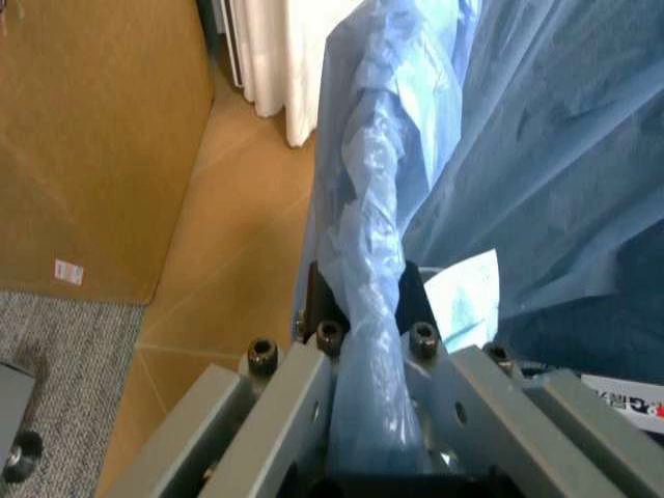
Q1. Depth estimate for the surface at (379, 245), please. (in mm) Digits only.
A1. 98

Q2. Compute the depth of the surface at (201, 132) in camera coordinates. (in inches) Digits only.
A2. 22.4

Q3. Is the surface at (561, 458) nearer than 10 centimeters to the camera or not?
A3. yes

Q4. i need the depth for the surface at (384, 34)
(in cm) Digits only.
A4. 10.7

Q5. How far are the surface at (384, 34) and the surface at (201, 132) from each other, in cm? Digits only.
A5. 53.0

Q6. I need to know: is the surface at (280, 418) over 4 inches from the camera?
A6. no

